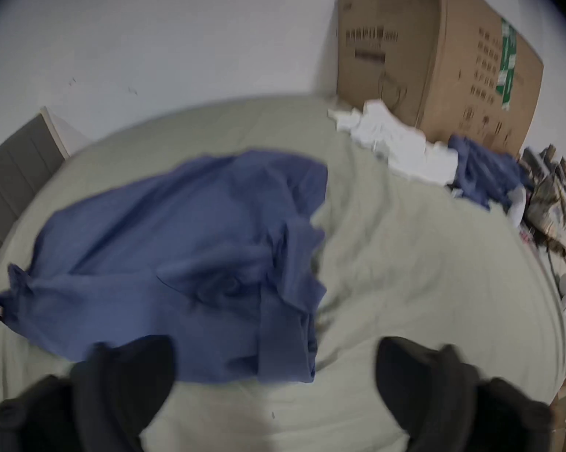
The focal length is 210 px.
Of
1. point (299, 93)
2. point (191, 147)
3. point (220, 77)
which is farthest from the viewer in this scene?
point (299, 93)

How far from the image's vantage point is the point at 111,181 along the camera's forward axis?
382mm

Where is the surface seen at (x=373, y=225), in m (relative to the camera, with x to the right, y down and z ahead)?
(0.118, -0.002, 0.255)

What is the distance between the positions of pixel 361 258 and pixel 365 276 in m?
0.023

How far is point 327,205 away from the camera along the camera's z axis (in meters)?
0.283

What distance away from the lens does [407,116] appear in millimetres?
411

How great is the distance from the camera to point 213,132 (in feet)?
1.628

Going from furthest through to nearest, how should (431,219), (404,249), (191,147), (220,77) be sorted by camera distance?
1. (220,77)
2. (191,147)
3. (431,219)
4. (404,249)

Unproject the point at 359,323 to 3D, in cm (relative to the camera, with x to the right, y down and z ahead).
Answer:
(7.3, 9.0, 17.2)

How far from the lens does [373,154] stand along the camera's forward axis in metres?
0.390

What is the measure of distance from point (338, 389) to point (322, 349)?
0.039 meters

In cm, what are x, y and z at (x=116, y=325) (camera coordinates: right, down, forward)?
(-19.7, 11.2, 17.3)

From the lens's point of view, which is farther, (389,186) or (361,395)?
(389,186)

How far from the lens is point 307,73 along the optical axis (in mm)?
775

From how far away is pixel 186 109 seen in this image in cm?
77.1

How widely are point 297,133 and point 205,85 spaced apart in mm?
622

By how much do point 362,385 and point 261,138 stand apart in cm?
46.6

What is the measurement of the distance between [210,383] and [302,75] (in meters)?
1.043

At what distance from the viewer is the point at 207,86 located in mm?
756

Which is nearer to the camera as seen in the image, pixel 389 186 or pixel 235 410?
pixel 235 410

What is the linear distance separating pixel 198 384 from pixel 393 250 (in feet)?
0.822

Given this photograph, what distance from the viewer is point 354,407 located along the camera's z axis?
0.396ft
